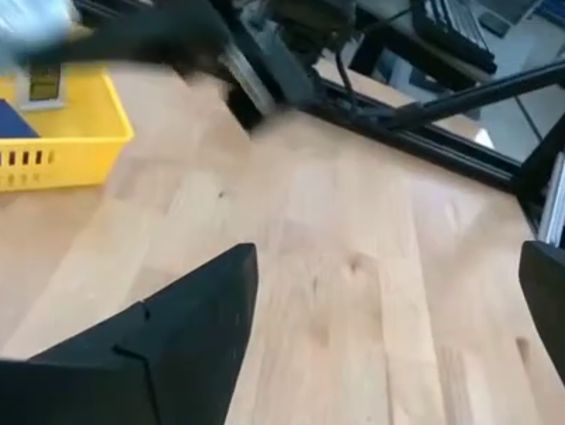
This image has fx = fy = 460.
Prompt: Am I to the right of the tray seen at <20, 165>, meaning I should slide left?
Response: yes

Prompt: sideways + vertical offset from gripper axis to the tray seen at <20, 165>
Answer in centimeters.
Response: left: 22.0 centimeters, down: 3.6 centimeters

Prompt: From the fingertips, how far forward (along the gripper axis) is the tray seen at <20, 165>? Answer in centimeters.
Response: 17.8 centimeters

